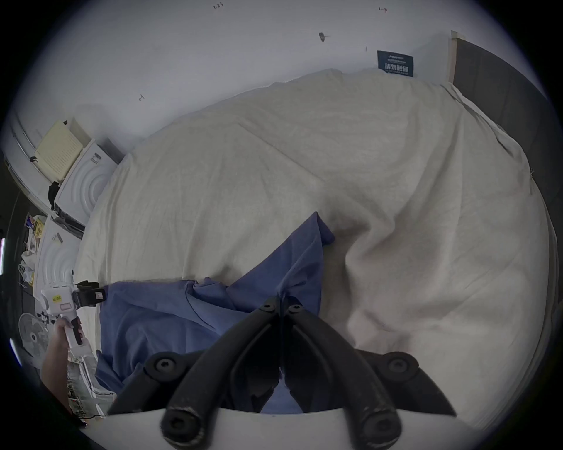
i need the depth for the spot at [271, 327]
0.079 metres

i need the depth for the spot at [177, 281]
0.191 metres

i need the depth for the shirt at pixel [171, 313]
0.166 metres

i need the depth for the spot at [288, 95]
0.364 metres

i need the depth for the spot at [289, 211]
0.191 metres

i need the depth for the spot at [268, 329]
0.076 metres

